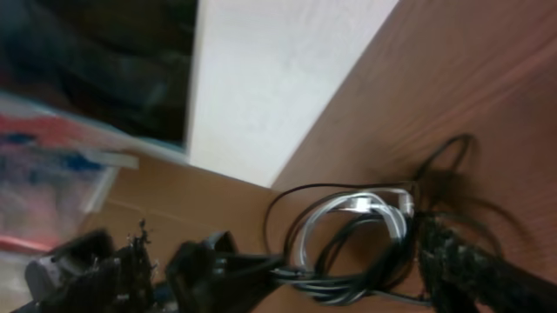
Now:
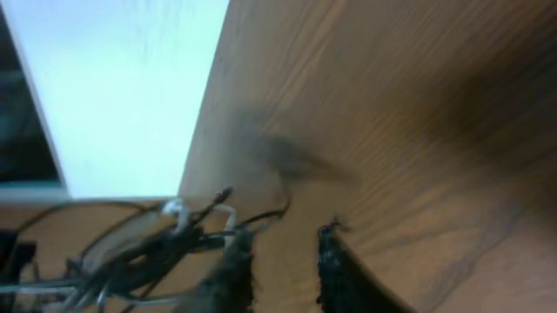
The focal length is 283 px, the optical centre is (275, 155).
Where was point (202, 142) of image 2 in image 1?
[313, 148]
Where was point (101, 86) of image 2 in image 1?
[244, 80]
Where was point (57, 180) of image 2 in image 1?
[183, 148]
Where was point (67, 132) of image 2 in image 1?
[205, 111]
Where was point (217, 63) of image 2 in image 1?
[351, 80]
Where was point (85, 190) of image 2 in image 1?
[200, 161]
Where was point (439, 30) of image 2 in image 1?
out of view
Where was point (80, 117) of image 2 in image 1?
[218, 102]
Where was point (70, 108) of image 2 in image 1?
[214, 92]
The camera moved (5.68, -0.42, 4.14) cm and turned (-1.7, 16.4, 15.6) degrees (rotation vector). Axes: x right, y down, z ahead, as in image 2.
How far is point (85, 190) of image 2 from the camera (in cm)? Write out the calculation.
Same point in image 1: (200, 161)
Lens distortion: small
Corrected for the turn = (200, 161) rotated by (1.7, -16.4, -15.6) degrees = (109, 187)
Parallax in x = 109 - 85 = 24 px
Pixels from centre = 109 - 275 = -166 px
Depth = (focal length * move right - pixels from centre * move ahead) / parallax = (283 * 5.68 - (-166) * 4.14) / 24 = (1607.44 - (-687.24)) / 24 = 2294.68 / 24 = 95.6 cm
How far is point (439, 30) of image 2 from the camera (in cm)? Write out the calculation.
Same point in image 1: out of view, so can't triangulate
Estimated depth ~ 15.1 cm
